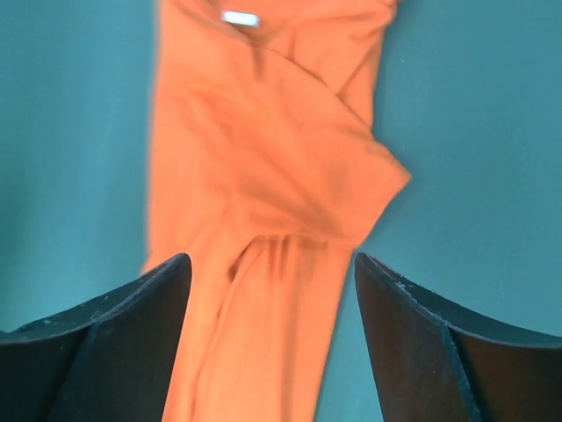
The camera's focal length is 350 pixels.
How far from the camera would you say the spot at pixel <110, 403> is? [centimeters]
~7.9cm.
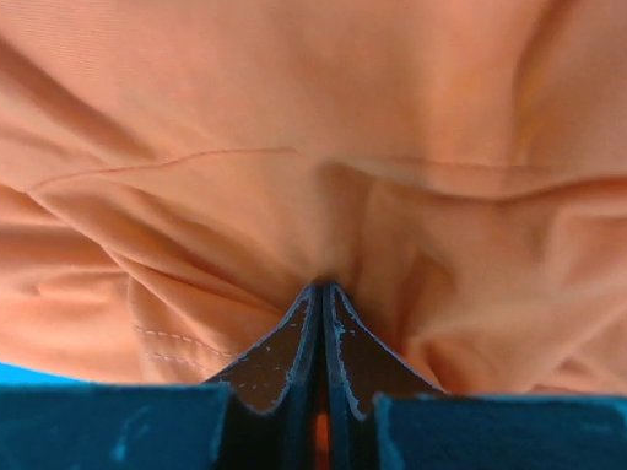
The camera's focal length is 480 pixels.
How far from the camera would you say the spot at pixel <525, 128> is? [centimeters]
~11.2cm.
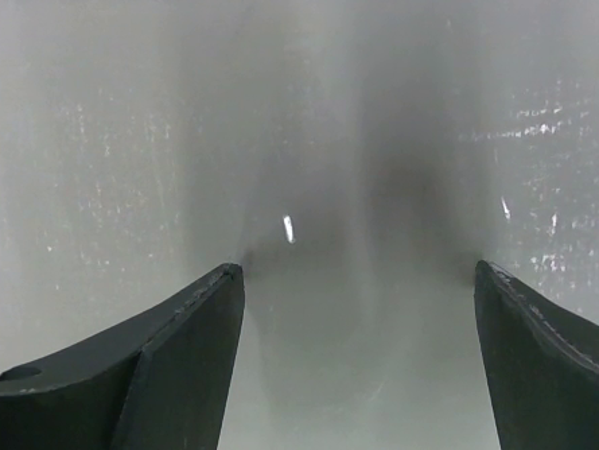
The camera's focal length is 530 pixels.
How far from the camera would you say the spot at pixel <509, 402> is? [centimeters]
~11.1cm.
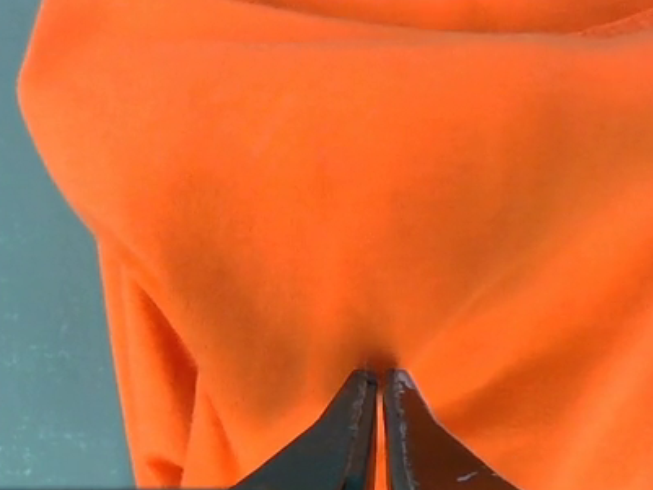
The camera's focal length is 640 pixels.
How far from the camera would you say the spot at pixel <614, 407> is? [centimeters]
~16.5cm.
